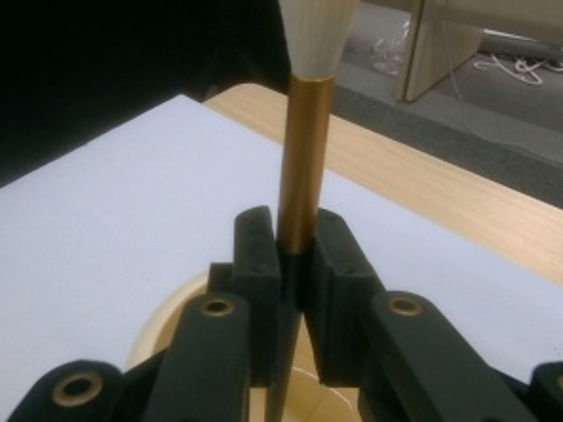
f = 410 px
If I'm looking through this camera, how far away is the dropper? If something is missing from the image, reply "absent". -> absent
